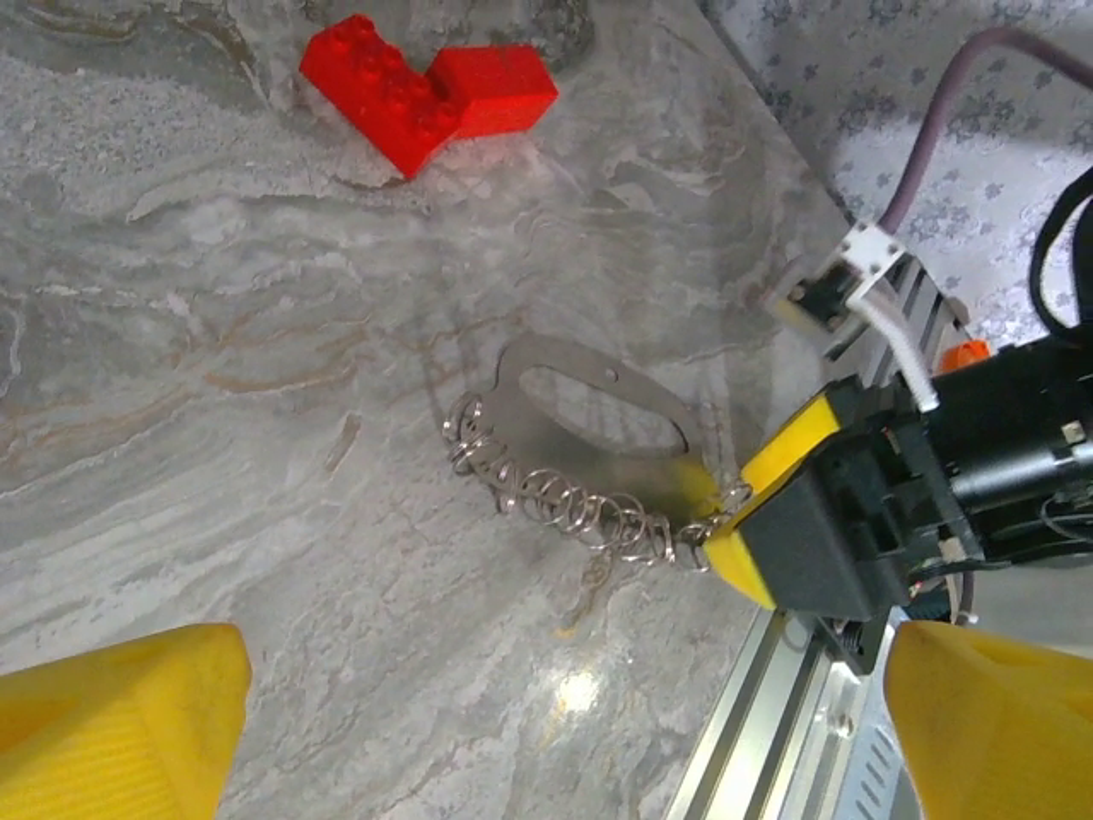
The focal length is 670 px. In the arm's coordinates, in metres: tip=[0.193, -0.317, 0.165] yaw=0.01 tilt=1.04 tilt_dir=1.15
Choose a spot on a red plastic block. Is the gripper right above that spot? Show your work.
Red plastic block: at (359, 72)
Going straight down, the gripper lands at: (284, 701)
Error right in the image ≈ -0.019 m (as if seen from straight overhead; perspective puts the point's pixel right of the landing spot)
Error up in the image ≈ 0.237 m
Image right, in the arm's axes = (cos(yaw), sin(yaw)) = (cos(0.01), sin(0.01)) = (1.000, 0.010)
Image up, in the arm's axes = (-sin(yaw), cos(yaw)) = (-0.010, 1.000)
Move = error right * image right + error up * image up = -0.019 * (1.000, 0.010) + 0.237 * (-0.010, 1.000) = (-0.021, 0.237) m
New position = tip + move = (0.193, -0.317) + (-0.021, 0.237) = (0.172, -0.080) m
Length of the move = sqrt((-0.021)^2 + 0.237^2) = 0.238 m
Lined up (within 0.02 m)? 0.238 >= 0.02, so no
